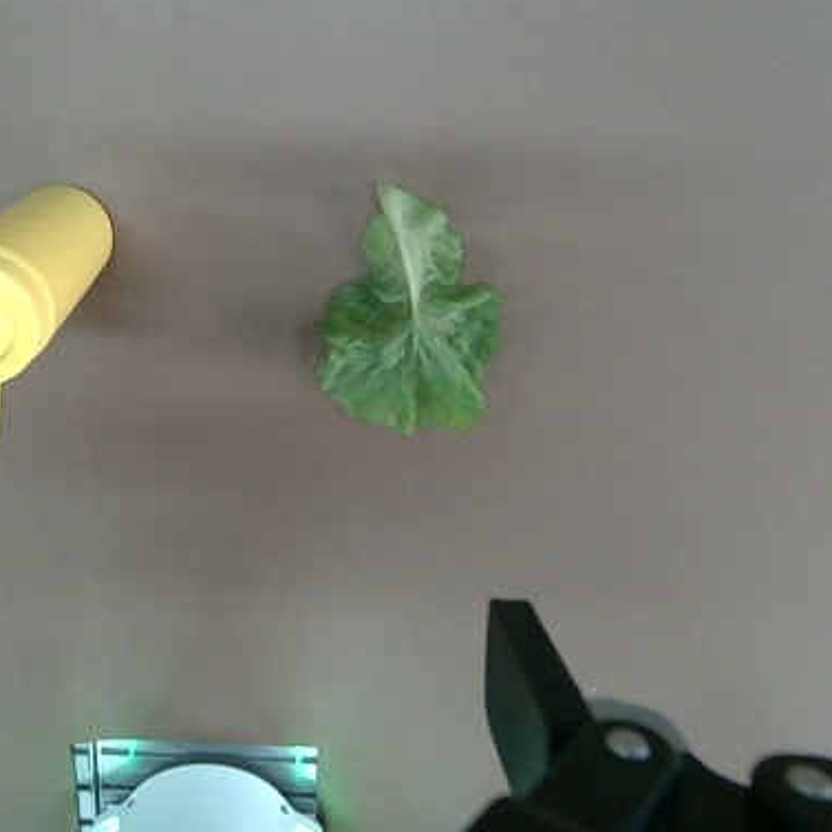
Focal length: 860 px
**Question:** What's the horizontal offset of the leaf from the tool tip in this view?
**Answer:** 8.4 cm to the right.

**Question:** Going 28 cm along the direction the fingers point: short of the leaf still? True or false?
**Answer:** True.

